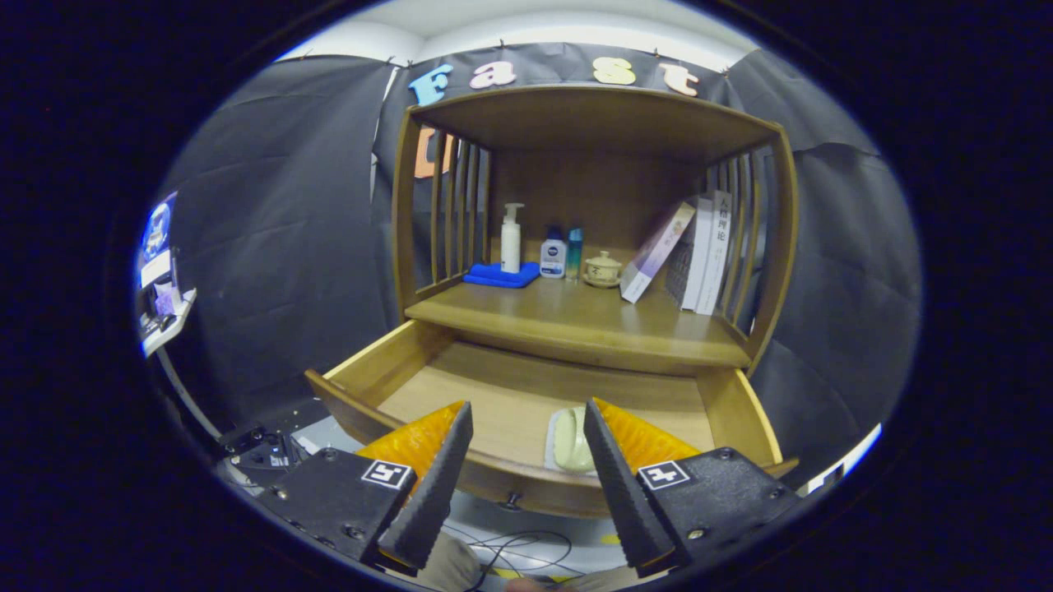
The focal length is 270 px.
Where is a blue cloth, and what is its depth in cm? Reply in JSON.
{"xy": [484, 274], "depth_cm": 56.7}
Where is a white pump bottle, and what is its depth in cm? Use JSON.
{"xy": [510, 228], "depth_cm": 59.1}
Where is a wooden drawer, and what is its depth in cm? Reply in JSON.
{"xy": [422, 371], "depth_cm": 42.0}
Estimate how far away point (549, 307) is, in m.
0.452
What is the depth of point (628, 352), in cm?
31.0
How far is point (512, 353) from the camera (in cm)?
49.5
